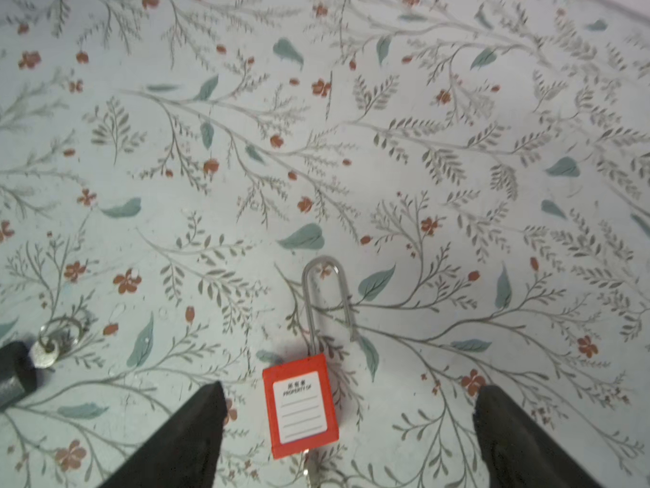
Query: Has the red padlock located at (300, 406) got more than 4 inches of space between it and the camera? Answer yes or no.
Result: Yes
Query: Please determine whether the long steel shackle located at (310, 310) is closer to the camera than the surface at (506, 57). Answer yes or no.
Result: Yes
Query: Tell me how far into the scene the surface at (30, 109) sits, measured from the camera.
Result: 10.3 inches
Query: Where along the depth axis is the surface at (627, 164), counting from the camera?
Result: 10.0 inches
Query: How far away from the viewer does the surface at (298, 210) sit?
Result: 9.6 inches
